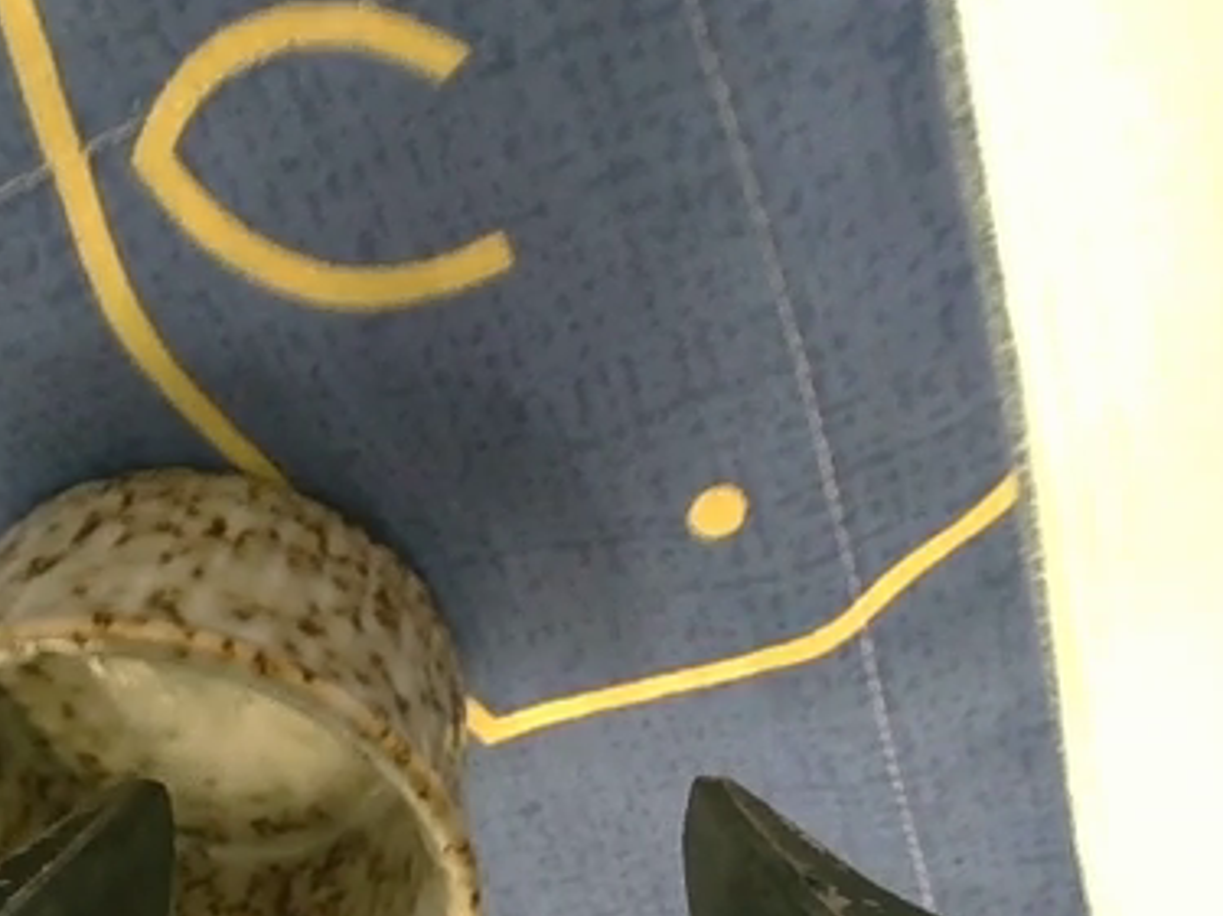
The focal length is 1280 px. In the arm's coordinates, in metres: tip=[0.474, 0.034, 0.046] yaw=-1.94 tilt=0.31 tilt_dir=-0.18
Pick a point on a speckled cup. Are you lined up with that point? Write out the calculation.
Speckled cup: pixel (190, 630)
Spot straight below the gripper: (424, 796)
Error right in the image: about -0.020 m
Error up in the image: about 0.033 m
Image right, in the arm's axes = (cos(yaw), sin(yaw)) = (cos(-1.94), sin(-1.94)) = (-0.361, -0.933)
Image up, in the arm's axes = (-sin(yaw), cos(yaw)) = (0.933, -0.361)
Move = error right * image right + error up * image up = -0.020 * (-0.361, -0.933) + 0.033 * (0.933, -0.361) = (0.038, 0.007) m
Goal = tip + move = (0.474, 0.034) + (0.038, 0.007) = (0.512, 0.041) m
Distance to move = sqrt(0.038^2 + 0.007^2) = 0.039 m
Lined up (within 0.02 m)? 0.039 >= 0.02, so no
